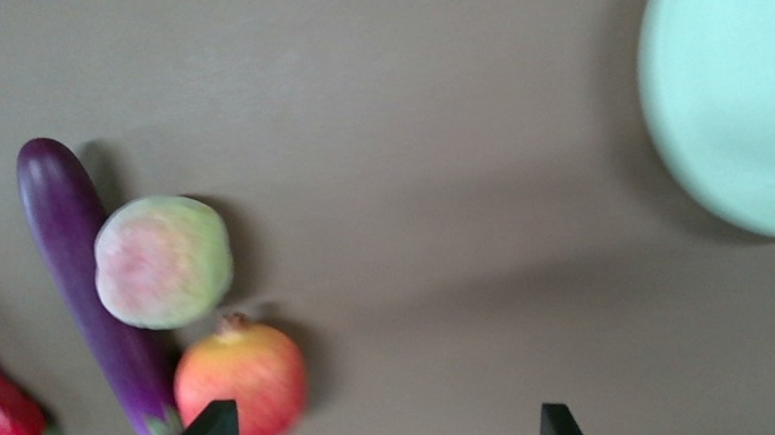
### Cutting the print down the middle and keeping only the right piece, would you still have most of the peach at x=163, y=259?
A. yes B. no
B. no

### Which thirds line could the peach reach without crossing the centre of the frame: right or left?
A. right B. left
B. left

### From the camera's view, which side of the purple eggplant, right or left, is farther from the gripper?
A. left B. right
A. left

